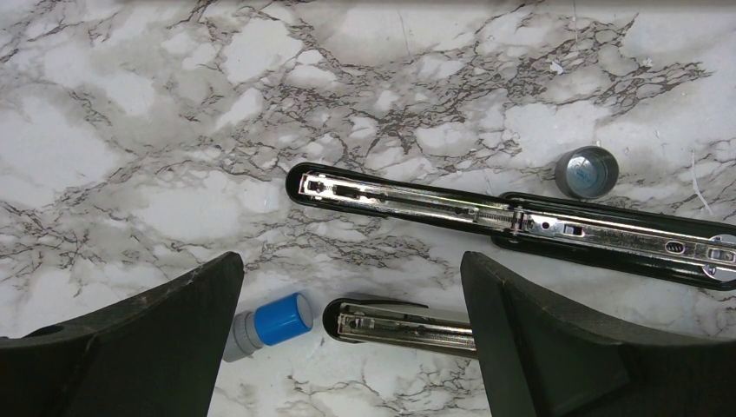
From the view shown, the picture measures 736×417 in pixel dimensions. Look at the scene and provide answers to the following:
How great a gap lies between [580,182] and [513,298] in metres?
0.16

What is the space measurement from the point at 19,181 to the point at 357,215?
0.871 feet

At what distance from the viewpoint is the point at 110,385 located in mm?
71

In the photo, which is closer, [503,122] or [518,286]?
[518,286]

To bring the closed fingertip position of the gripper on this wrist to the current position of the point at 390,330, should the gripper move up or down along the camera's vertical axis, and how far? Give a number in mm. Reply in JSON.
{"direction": "down", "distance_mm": 54}

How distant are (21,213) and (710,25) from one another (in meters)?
0.50

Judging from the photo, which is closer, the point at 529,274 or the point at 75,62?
the point at 529,274

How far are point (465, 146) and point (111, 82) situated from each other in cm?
26.3

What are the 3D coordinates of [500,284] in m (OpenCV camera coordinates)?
(0.038, 0.021, 0.109)

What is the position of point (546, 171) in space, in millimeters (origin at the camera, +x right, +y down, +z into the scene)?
(114, -27, 244)

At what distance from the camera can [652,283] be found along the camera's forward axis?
0.784 feet

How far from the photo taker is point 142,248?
10.94 inches

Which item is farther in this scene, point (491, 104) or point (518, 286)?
point (491, 104)

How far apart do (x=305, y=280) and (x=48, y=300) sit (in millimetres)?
207

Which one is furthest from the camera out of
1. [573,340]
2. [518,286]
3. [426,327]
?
[426,327]

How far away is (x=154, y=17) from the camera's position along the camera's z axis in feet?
0.89

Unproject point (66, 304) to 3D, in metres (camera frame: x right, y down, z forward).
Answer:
(-0.235, 0.071, 0.286)

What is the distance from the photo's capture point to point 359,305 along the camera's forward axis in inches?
9.48

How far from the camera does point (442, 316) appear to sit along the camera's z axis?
0.788ft

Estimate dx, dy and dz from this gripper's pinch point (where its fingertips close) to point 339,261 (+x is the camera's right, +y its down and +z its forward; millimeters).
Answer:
(-15, 15, 112)

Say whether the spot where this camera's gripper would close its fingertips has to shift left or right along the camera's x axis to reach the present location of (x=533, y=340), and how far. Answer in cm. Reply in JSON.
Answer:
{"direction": "right", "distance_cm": 4.6}

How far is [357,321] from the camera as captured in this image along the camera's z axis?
0.23 metres

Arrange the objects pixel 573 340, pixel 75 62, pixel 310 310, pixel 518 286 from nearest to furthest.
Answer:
pixel 573 340, pixel 518 286, pixel 310 310, pixel 75 62

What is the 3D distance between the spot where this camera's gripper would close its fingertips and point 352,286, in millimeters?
116

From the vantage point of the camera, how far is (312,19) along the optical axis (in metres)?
0.26

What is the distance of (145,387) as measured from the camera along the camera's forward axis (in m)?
0.08
